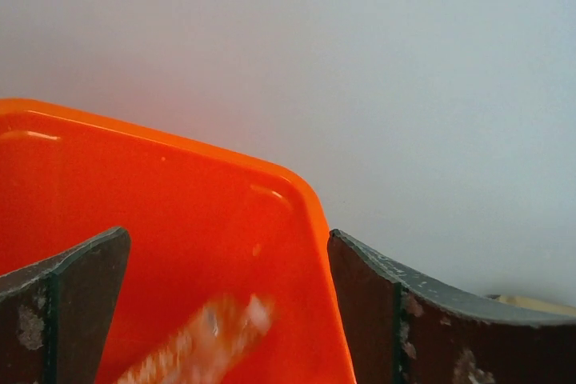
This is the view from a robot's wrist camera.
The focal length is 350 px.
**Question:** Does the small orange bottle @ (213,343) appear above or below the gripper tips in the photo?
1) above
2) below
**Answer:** 2) below

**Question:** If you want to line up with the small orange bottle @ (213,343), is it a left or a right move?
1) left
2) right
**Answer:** 1) left

